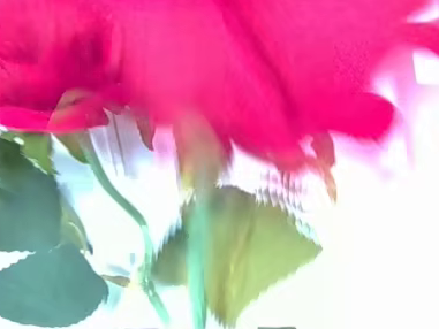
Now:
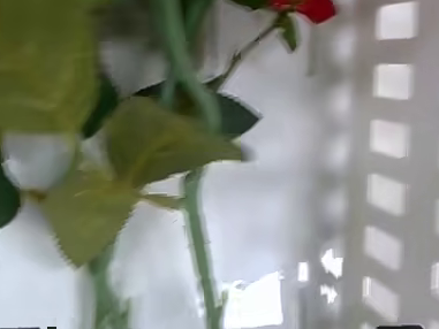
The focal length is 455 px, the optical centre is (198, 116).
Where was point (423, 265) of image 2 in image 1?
out of view
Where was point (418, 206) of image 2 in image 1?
out of view
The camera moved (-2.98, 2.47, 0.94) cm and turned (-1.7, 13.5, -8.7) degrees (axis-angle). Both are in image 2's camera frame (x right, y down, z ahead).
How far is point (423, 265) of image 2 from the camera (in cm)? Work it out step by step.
Same point in image 1: out of view, so can't triangulate
Depth by eye ≈ 19.2 cm
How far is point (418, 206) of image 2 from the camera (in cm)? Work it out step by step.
Same point in image 1: out of view, so can't triangulate
Depth by eye ≈ 19.1 cm
